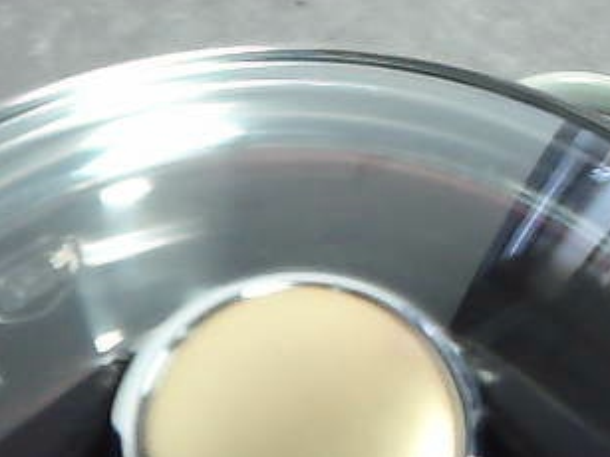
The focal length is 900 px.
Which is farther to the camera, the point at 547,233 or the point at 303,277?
the point at 547,233

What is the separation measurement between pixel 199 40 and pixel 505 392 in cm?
33.4

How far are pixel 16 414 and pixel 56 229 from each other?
0.04m

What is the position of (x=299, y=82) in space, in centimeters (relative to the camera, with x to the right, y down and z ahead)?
(-0.1, -3.0, 18.4)

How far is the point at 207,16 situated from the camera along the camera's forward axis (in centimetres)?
43.0

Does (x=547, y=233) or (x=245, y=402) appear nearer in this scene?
(x=245, y=402)

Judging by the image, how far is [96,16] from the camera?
42.8 cm

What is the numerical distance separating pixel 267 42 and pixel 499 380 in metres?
0.32

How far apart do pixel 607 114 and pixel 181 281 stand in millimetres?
131

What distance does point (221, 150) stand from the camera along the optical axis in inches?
7.16

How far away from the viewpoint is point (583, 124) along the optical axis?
175 millimetres

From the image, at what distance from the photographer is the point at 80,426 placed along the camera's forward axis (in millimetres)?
107

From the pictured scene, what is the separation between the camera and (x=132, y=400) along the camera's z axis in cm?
10.2

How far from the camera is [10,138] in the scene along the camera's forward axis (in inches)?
6.93

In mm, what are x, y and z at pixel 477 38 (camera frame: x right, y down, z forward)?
(82, -90, 426)

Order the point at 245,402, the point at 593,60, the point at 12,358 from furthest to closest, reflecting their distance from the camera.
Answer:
1. the point at 593,60
2. the point at 12,358
3. the point at 245,402

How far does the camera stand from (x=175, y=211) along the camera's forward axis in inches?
7.09
